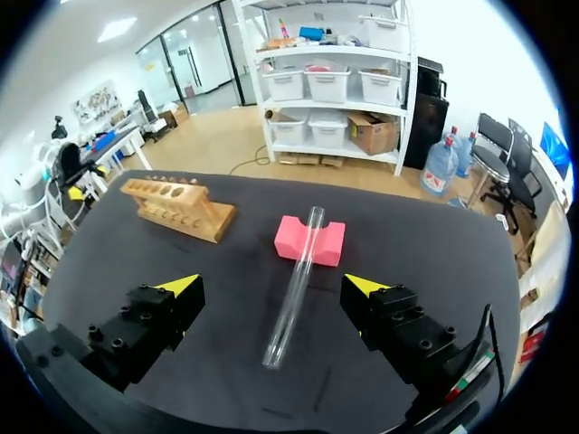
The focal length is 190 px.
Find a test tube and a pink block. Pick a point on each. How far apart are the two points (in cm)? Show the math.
Test tube: pixel (293, 290), depth: about 21.5 cm
Pink block: pixel (331, 242), depth: about 20.8 cm
Offset in the image plane: about 7.3 cm
Depth offset = 21.5 - 20.8 = 0.7 cm
Total distance = sqrt(offset in the image plane^2 + depth offset^2) = sqrt(7.3^2 + 0.7^2) = 7.3 cm
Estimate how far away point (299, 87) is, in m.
1.152
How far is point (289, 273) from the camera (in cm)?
23.2
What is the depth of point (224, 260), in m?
0.257
